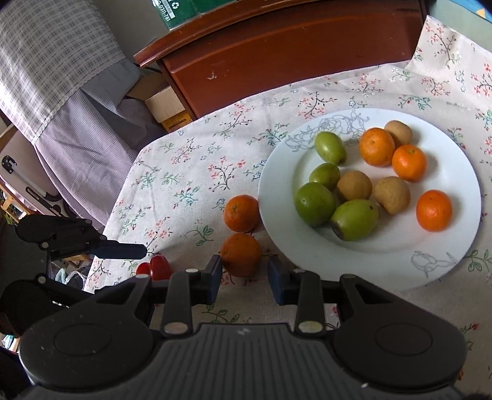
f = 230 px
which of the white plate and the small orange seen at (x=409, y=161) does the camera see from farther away the small orange
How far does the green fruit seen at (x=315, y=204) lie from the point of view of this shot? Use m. approx. 0.156 metres
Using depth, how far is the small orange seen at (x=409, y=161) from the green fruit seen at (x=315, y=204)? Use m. approx. 0.088 metres
